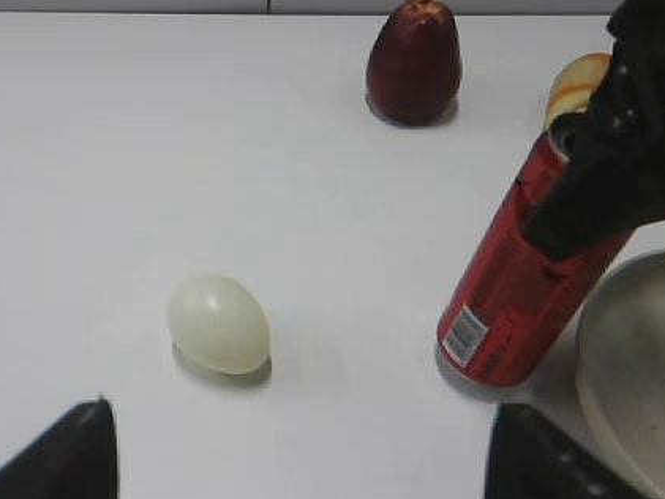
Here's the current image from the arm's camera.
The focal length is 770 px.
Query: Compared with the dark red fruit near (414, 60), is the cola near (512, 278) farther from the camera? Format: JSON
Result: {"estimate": false}
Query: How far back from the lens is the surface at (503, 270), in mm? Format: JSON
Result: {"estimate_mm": 345}
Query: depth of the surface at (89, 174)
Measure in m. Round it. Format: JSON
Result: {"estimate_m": 0.48}
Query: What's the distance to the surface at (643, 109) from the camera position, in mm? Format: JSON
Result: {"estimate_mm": 271}
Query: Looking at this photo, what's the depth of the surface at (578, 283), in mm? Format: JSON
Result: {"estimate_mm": 340}
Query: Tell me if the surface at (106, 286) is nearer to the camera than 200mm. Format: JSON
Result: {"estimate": false}
